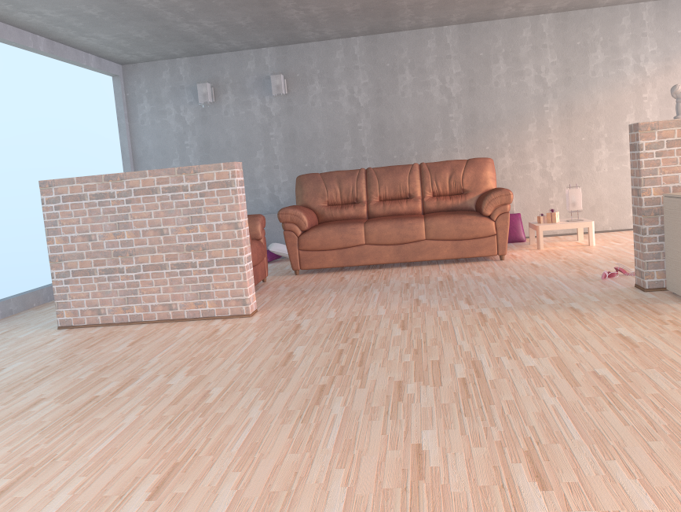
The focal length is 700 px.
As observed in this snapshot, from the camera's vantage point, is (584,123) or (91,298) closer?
(91,298)

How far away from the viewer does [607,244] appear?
22.7ft

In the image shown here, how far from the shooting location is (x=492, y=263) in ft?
20.8

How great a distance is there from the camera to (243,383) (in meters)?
3.17

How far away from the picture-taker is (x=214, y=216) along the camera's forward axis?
4.69 metres

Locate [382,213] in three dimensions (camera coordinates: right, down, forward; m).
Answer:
(0.42, -0.43, 7.06)

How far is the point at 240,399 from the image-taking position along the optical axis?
2.94m

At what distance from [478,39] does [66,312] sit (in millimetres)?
5397

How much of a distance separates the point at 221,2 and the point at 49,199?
2.36 m

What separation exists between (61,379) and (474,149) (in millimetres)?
5700

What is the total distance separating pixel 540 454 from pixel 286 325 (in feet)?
7.99

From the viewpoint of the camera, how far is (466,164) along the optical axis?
7119 millimetres

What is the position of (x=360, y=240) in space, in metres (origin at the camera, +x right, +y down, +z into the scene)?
(0.19, -0.15, 6.52)

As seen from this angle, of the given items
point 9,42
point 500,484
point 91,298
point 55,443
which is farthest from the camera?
point 9,42

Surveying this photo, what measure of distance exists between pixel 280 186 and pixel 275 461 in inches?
247

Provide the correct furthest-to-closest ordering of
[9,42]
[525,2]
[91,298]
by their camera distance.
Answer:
1. [525,2]
2. [9,42]
3. [91,298]

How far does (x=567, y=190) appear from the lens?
23.2 feet

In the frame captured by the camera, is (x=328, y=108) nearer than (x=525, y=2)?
No

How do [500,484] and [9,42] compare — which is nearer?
[500,484]

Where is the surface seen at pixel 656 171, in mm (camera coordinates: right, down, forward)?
(1950, -520, 4361)

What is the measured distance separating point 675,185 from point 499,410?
255cm

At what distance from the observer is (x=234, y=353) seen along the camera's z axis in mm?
3750

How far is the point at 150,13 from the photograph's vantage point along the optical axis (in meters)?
6.10
